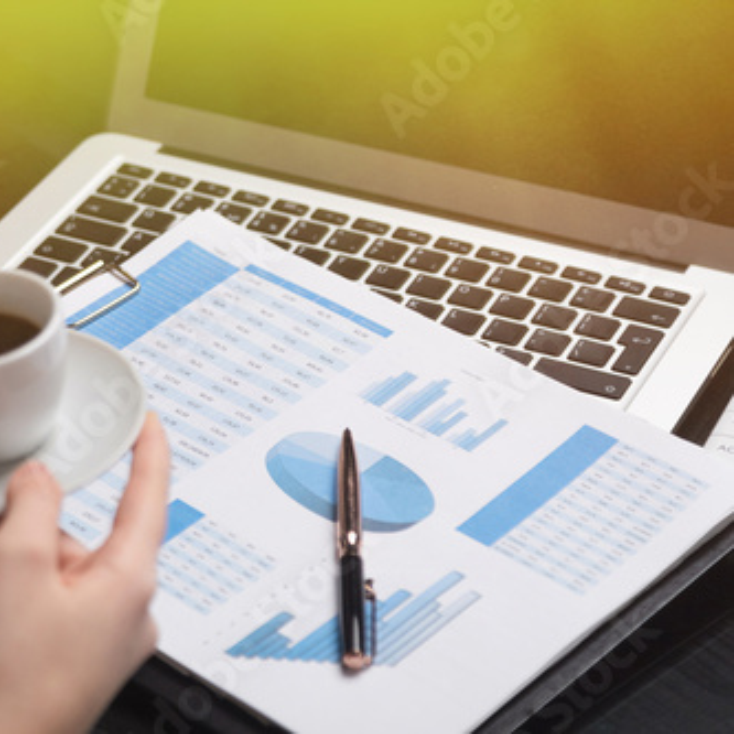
the depth at the pen? Tell me briefly.
The depth of the pen is 29.7 inches.
What distance separates the laptop keyboard at pixel (404, 270) from the laptop key at pixel (585, 378)? Answer in a sentence.
The estimated distance from the laptop key at pixel (585, 378) to the laptop keyboard at pixel (404, 270) is 4.4 inches.
What would a ruler say the laptop keyboard is, lengthwise? Answer in a sentence.
Measured end to end, the laptop keyboard is approximately 10.7 inches.
What is the maximum extent of the laptop key at pixel (585, 378)? Answer in a sentence.
Physically, the laptop key at pixel (585, 378) is about 1.6 inches in length.
Could you estimate how far the laptop key at pixel (585, 378) is from the camera? Answer in a sentence.
Looking through the camera, the laptop key at pixel (585, 378) is about 33.7 inches away.
